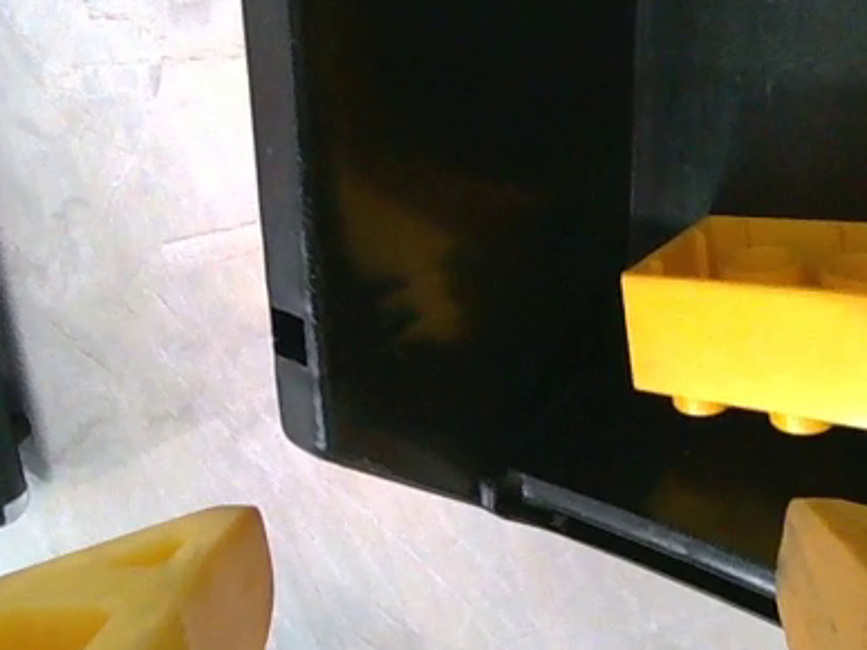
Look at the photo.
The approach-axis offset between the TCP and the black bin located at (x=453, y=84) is 5.0 cm.
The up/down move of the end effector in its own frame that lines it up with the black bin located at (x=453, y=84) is 3.5 cm up.
